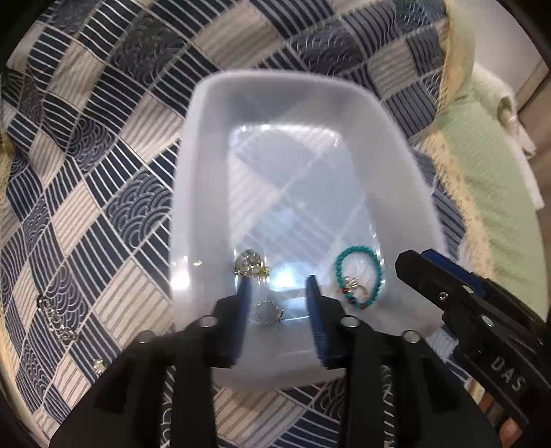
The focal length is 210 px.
Prompt: How far is the point at (211, 331) located from the point at (424, 321) in centimetres? Return JSON.
Response: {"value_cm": 16.4}

Prompt: Which is the far one, the point at (149, 81) or the point at (424, 321)? Return JSON.
Response: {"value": "point at (149, 81)"}

Prompt: how far away is the point at (273, 258) from the camera in this shot
[centimetres] Return JSON.
Response: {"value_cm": 18.9}

Prompt: Please tell me the depth of the point at (211, 331) as seen from the camera. [centimetres] Return JSON.
Response: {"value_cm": 7.3}

Prompt: What's the length of the vector from the point at (254, 296) to the point at (273, 258) in centimetres? Return JSON.
Response: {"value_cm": 3.8}

Prompt: What's the camera's distance to the point at (254, 296) in centimetres? Return JSON.
Response: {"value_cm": 17.4}

